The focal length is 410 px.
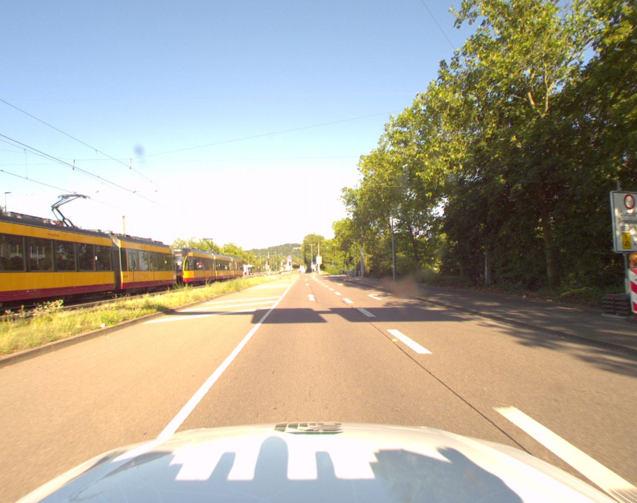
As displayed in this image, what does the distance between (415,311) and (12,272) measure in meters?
14.8

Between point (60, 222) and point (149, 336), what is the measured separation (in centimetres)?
1307

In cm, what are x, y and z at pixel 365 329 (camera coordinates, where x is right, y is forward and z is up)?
(114, 1028, -195)

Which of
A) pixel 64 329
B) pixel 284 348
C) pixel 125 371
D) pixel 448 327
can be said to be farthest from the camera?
pixel 448 327

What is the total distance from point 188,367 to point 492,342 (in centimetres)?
603

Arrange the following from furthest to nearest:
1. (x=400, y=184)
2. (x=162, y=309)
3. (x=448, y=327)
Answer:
(x=400, y=184) > (x=162, y=309) > (x=448, y=327)

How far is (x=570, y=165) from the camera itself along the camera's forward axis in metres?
14.2

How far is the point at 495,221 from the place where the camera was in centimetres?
2047

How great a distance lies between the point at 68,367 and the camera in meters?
6.09

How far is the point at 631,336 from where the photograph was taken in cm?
841

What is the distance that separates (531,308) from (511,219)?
376 cm

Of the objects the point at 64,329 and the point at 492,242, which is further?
the point at 492,242

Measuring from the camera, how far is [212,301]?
66.0 feet

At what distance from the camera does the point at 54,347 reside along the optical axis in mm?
7638

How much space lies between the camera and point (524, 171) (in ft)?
47.2

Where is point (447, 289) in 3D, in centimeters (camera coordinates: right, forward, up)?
(793, 2583, -240)

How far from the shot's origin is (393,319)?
12.3 meters

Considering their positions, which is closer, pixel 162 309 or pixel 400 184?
pixel 162 309

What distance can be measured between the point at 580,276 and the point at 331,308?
9289 millimetres

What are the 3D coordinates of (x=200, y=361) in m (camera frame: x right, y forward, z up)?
(-1.94, 6.60, -1.79)

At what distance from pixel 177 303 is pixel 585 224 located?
15.1m

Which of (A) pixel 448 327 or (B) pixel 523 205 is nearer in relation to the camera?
(A) pixel 448 327

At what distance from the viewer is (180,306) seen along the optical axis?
15.7 metres
